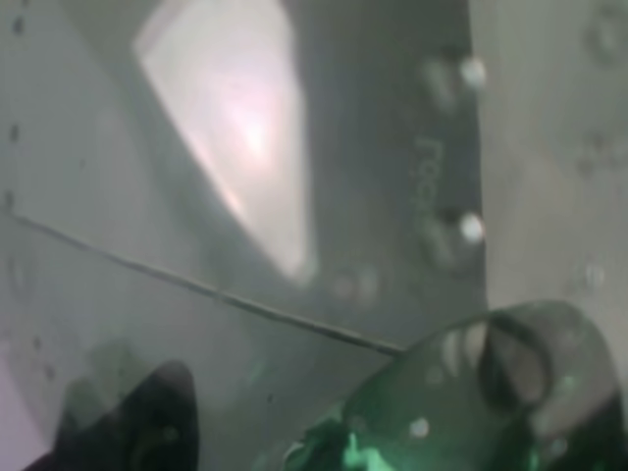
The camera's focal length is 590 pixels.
<question>What depth would a depth sensor at the camera report for the spot at (592,444)? Measure in inches.</question>
<answer>3.4 in</answer>
<question>distance from camera to the spot at (164,424)? Measure in inches.</question>
<answer>3.9 in</answer>
<question>Now find how far the spot at (150,453) is from the spot at (113,451). Measure in inches.</question>
<answer>0.3 in</answer>
<question>Is the spot at (113,451) in excess of 2 in from the lens? True or false?</question>
<answer>true</answer>
